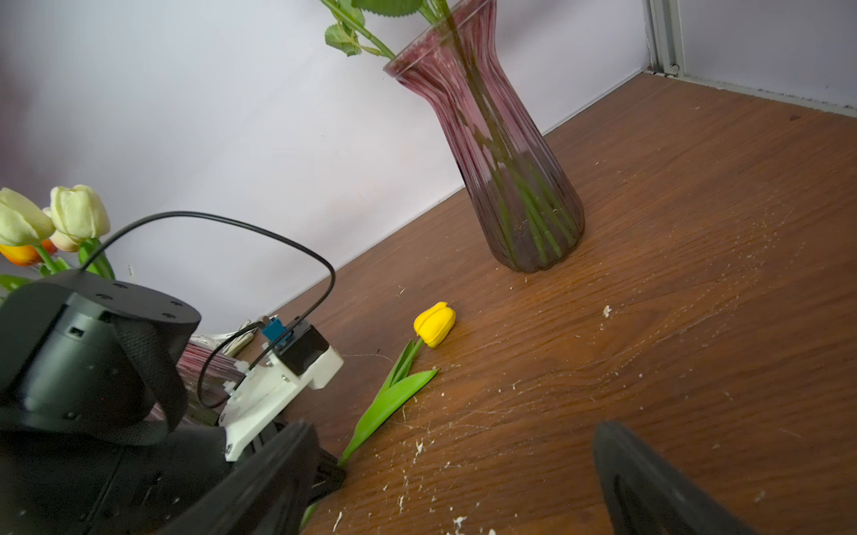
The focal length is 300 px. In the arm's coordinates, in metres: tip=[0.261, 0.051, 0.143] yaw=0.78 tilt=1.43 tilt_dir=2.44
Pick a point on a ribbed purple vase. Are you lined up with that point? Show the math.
Ribbed purple vase: pixel (505, 162)
Where the gripper would land if lowered vertically: below the image
Error right in the image ~ 0.051 m
Error up in the image ~ 0.207 m
Image right, in the arm's axes = (cos(yaw), sin(yaw)) = (cos(0.78), sin(0.78)) = (0.711, 0.703)
Image up, in the arm's axes = (-sin(yaw), cos(yaw)) = (-0.703, 0.711)
Move = error right * image right + error up * image up = 0.051 * (0.711, 0.703) + 0.207 * (-0.703, 0.711) = (-0.109, 0.183) m
Target = tip + move = (0.261, 0.051) + (-0.109, 0.183) = (0.152, 0.234) m
Length of the move = sqrt((-0.109)**2 + 0.183**2) = 0.213 m
Lined up (within 0.02 m)? 0.213 >= 0.02, so no
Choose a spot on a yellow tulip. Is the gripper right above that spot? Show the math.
Yellow tulip: pixel (435, 323)
Where the gripper would land if lowered vertically: below the image
Error right in the image ~ -0.082 m
Error up in the image ~ 0.179 m
Image right, in the arm's axes = (cos(yaw), sin(yaw)) = (cos(0.78), sin(0.78)) = (0.711, 0.703)
Image up, in the arm's axes = (-sin(yaw), cos(yaw)) = (-0.703, 0.711)
Move = error right * image right + error up * image up = -0.082 * (0.711, 0.703) + 0.179 * (-0.703, 0.711) = (-0.184, 0.070) m
Target = tip + move = (0.261, 0.051) + (-0.184, 0.070) = (0.077, 0.121) m
Length of the move = sqrt((-0.184)**2 + 0.070**2) = 0.197 m
Lined up (within 0.02 m)? 0.197 >= 0.02, so no
